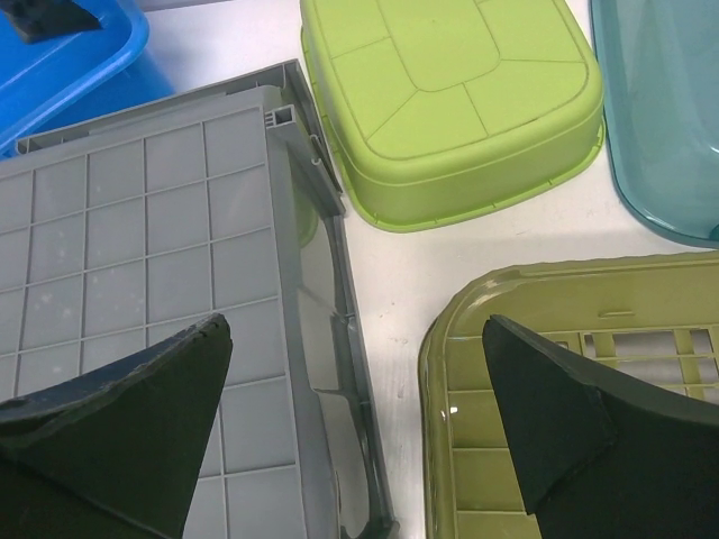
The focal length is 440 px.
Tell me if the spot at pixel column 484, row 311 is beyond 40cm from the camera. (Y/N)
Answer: N
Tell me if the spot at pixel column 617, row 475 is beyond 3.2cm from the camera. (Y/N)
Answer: Y
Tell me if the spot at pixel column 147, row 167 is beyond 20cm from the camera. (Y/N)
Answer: Y
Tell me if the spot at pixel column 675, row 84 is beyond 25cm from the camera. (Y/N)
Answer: Y
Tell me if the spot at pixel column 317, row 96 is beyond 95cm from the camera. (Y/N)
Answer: N
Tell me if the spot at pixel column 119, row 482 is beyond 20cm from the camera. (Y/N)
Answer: N
